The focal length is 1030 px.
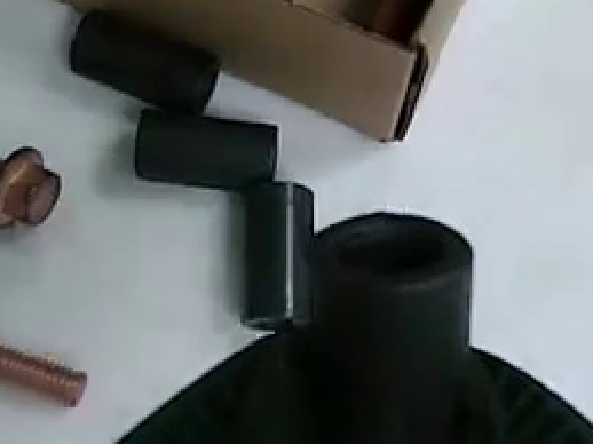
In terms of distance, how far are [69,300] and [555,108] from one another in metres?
0.139

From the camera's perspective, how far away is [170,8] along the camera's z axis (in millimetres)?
263

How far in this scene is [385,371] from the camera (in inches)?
4.70

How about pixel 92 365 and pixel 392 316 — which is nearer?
pixel 392 316

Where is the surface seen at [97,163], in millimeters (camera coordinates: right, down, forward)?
(-51, -15, 276)

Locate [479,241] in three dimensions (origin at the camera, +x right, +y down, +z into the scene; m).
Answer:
(0.048, 0.005, 0.270)

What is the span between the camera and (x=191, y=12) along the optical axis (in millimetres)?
261

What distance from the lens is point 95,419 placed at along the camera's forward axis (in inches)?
10.02

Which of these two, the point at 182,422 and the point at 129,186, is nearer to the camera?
the point at 182,422

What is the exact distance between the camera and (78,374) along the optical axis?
0.253 m

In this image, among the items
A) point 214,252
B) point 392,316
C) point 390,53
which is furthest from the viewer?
point 214,252

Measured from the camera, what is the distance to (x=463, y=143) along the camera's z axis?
27.9 cm

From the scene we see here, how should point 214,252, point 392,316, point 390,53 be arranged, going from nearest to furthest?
point 392,316 → point 390,53 → point 214,252

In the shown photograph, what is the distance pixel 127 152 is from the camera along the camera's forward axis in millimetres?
277

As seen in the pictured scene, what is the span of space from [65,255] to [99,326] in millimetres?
20

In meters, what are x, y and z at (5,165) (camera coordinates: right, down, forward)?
(-0.068, -0.013, 0.255)

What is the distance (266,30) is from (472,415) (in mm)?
147

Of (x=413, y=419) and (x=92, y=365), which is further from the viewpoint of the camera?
(x=92, y=365)

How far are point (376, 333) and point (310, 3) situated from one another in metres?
0.185

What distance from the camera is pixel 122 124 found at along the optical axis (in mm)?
279

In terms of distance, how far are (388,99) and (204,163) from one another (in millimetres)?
48

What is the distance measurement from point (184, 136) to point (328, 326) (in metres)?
0.147

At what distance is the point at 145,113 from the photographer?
266 mm
